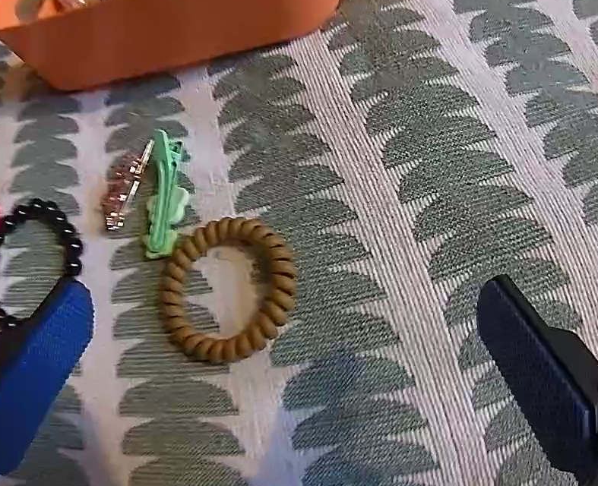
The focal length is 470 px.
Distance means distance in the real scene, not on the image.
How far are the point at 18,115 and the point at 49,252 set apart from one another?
102 millimetres

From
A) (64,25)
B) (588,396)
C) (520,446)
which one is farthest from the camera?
(64,25)

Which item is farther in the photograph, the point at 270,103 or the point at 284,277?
the point at 270,103

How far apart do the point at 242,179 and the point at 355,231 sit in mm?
56

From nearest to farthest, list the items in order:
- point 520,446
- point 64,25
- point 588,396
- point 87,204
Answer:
point 588,396 < point 520,446 < point 64,25 < point 87,204

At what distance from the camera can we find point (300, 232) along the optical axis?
0.184 meters

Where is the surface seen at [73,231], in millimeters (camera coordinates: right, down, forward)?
(-107, -2, 207)

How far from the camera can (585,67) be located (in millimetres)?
181

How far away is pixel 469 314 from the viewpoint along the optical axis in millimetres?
159

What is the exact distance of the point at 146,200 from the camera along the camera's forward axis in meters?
0.211

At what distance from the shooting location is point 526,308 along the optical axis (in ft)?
0.310

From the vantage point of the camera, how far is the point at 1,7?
0.684 ft

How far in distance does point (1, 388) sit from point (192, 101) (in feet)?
0.614

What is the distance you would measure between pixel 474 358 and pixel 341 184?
3.34 inches

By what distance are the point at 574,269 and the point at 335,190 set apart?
0.324ft

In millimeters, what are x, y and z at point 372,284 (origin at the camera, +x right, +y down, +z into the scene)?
(27, 16, 171)

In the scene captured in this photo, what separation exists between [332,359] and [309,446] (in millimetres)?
33

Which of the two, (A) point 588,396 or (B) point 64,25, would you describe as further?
(B) point 64,25

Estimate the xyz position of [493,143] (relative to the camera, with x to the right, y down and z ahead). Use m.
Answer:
(0.079, -0.037, 0.175)

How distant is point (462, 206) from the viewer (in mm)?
171

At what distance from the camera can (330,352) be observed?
0.167m

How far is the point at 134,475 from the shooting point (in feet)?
0.513

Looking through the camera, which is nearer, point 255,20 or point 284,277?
point 284,277
